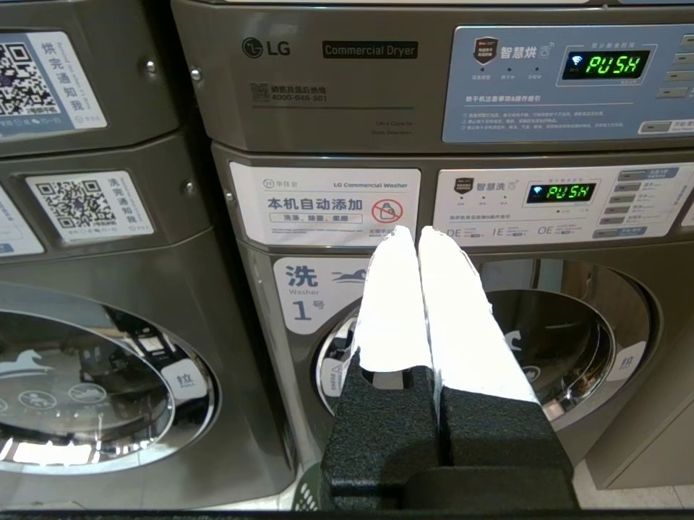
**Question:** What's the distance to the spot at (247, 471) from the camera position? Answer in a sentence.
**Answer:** I'd estimate 1037 mm.

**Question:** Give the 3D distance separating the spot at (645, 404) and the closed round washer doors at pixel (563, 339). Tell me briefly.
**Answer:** Just about 332 mm.

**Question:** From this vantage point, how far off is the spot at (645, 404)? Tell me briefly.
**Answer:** Close to 894 mm.

